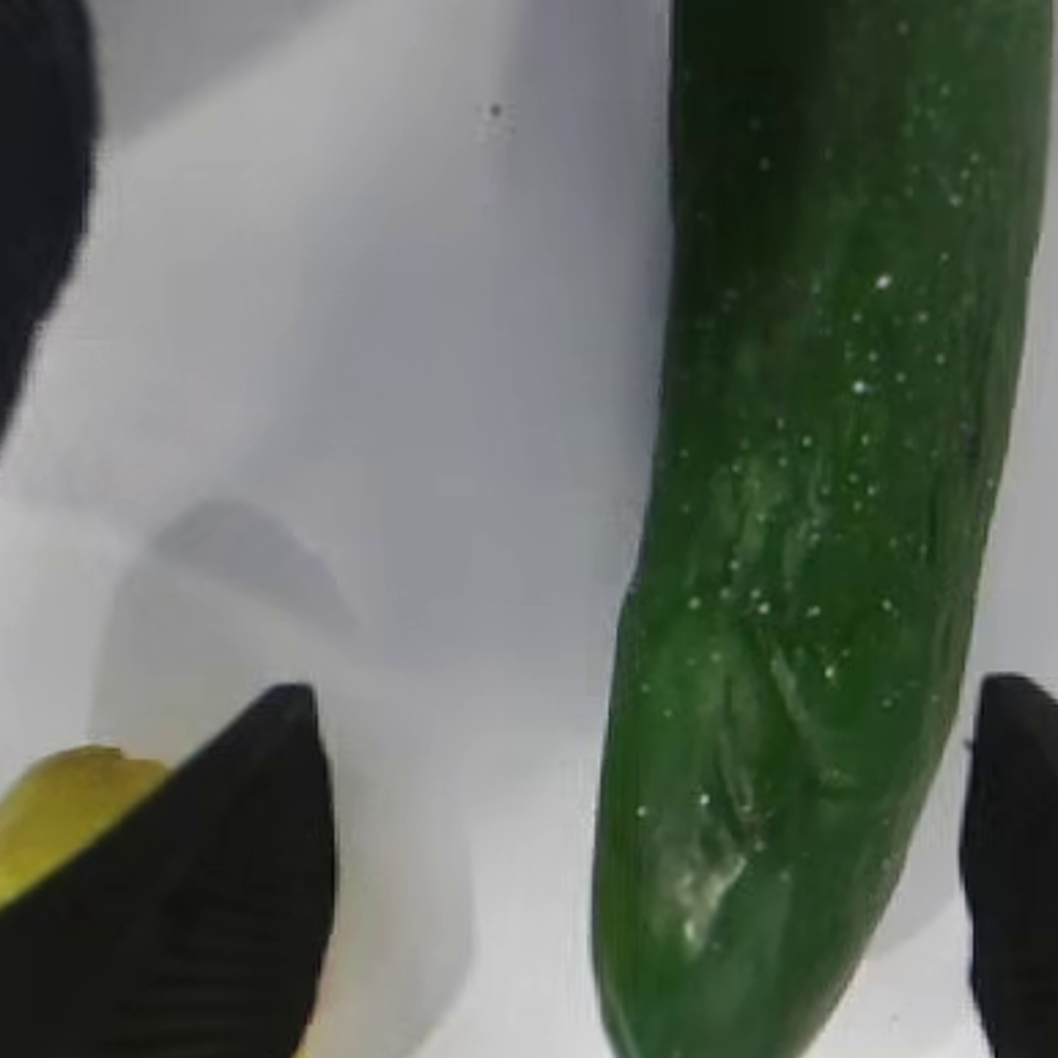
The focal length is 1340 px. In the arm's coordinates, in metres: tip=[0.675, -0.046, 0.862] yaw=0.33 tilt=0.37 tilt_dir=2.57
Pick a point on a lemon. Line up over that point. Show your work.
Lemon: pixel (72, 793)
Where the gripper would land: (689, 694)
Offset right in the image ≈ -0.090 m
Offset up in the image ≈ -0.026 m
Image right, in the arm's axes = (cos(yaw), sin(yaw)) = (cos(0.33), sin(0.33)) = (0.946, 0.324)
Image up, in the arm's axes = (-sin(yaw), cos(yaw)) = (-0.324, 0.946)
Move = offset right · image right + offset up · image up = -0.090 · (0.946, 0.324) + (-0.026) · (-0.324, 0.946) = (-0.077, -0.054) m
Goal = tip + move = (0.675, -0.046) + (-0.077, -0.054) = (0.598, -0.100) m
Length of the move = √((-0.077)² + (-0.054)²) = 0.094 m
Lined up before moving (within 0.02 m)? 0.094 ≥ 0.02, so no
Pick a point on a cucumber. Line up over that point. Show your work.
Cucumber: pixel (856, 20)
Where the gripper would land: (689, 694)
Offset right in the image ≈ 0.016 m
Offset up in the image ≈ 0.071 m
Image right, in the arm's axes = (cos(yaw), sin(yaw)) = (cos(0.33), sin(0.33)) = (0.946, 0.324)
Image up, in the arm's axes = (-sin(yaw), cos(yaw)) = (-0.324, 0.946)
Move = offset right · image right + offset up · image up = 0.016 · (0.946, 0.324) + 0.071 · (-0.324, 0.946) = (-0.008, 0.072) m
Goal = tip + move = (0.675, -0.046) + (-0.008, 0.072) = (0.667, 0.026) m
Length of the move = √((-0.008)² + 0.072²) = 0.072 m
Lined up before moving (within 0.02 m)? 0.072 ≥ 0.02, so no
